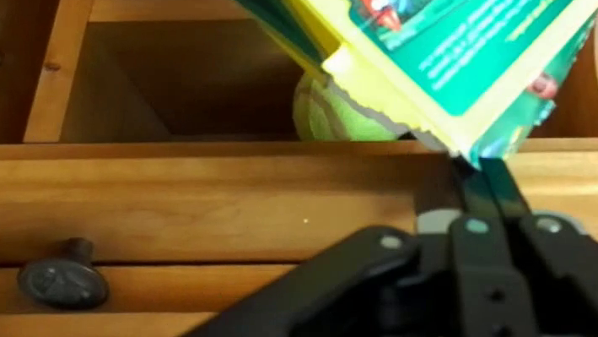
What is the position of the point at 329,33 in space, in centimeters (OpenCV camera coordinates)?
(0.8, -3.3, 15.1)

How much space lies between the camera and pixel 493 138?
15.1 centimetres

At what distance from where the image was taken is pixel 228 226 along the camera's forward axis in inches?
8.94

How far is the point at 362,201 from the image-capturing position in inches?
8.32

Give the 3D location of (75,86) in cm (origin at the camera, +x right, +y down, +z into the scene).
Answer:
(-11.2, -4.2, 32.3)

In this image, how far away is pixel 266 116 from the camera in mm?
427

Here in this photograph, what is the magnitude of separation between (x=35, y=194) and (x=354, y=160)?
11.2cm

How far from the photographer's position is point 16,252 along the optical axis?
0.824 feet

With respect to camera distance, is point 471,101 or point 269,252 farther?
point 269,252

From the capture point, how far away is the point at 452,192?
151 millimetres

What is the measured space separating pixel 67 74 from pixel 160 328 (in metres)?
0.153

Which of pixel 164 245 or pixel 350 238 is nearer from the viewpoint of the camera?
pixel 350 238

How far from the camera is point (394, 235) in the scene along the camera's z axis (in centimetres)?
12.1

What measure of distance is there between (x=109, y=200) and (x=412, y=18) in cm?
12.8

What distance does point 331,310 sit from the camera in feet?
0.338

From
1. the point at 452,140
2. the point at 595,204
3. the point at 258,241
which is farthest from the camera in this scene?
the point at 258,241

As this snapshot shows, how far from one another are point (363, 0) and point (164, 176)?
0.106 metres

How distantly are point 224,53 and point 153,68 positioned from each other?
0.155 ft

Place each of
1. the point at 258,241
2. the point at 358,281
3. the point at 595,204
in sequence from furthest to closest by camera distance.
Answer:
the point at 258,241 → the point at 595,204 → the point at 358,281

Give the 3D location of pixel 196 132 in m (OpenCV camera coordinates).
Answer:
(-0.073, -0.027, 0.455)

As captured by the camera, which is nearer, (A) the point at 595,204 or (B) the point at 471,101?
(B) the point at 471,101

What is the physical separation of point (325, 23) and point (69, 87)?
0.208 meters

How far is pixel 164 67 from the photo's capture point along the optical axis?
14.71 inches
